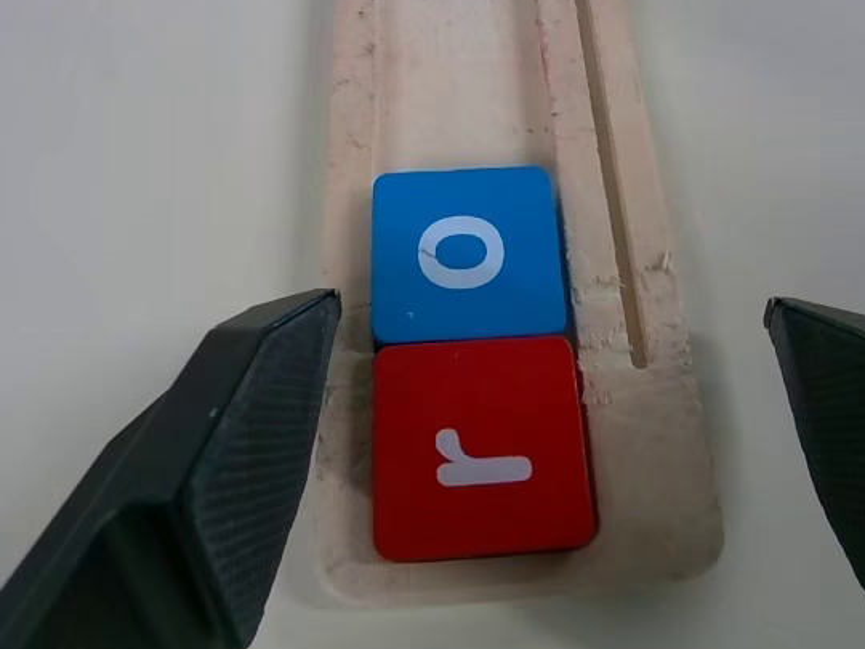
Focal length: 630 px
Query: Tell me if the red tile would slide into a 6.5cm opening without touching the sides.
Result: Yes
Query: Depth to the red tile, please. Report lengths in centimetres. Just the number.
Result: 9.3
